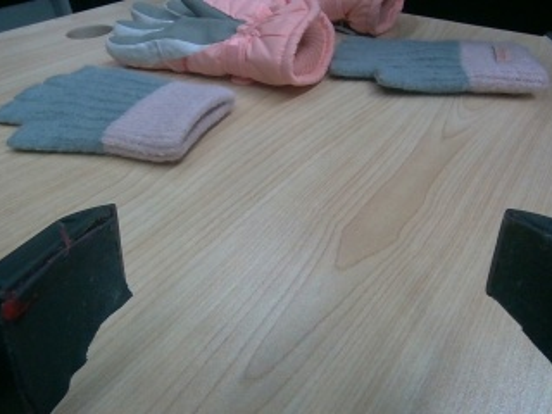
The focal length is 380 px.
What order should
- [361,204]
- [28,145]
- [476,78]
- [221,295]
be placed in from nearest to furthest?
1. [221,295]
2. [361,204]
3. [28,145]
4. [476,78]

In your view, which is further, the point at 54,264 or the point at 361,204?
the point at 361,204

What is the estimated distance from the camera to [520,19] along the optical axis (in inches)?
15.71

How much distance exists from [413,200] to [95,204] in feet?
0.531

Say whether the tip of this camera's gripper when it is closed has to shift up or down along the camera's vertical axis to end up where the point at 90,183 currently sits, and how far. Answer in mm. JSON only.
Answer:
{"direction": "up", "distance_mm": 20}

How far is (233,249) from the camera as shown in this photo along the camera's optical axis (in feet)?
0.548

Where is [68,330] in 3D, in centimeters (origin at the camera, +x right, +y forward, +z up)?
(-3.9, 7.0, -2.3)

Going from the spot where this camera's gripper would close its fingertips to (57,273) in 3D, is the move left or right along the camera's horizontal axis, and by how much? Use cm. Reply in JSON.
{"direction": "left", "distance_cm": 4.7}

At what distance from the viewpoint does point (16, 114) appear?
25.4 centimetres

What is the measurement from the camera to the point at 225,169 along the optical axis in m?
0.212

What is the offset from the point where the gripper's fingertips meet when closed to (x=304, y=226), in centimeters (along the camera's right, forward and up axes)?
(0.5, 6.3, -0.2)

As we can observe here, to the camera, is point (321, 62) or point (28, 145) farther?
point (321, 62)

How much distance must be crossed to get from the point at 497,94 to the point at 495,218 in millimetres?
147

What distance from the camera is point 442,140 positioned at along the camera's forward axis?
0.232 meters

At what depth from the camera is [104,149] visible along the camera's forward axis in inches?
8.73

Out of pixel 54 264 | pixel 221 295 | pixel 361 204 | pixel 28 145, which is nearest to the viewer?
pixel 54 264

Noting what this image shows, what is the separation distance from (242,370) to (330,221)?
0.266 ft

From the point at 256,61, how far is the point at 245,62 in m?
0.010

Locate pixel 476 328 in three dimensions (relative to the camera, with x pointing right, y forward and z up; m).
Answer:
(0.073, 0.136, -0.044)

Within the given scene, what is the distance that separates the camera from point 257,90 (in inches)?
11.40

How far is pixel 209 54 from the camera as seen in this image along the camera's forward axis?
28.6 centimetres

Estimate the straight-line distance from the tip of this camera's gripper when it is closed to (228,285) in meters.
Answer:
0.053

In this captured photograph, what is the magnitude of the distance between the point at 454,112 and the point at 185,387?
0.238 metres

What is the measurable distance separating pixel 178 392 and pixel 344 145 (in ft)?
0.536

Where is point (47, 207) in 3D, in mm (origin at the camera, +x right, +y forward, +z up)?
(-117, 190, 0)

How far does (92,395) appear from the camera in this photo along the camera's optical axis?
4.72 inches

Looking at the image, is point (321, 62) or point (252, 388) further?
point (321, 62)
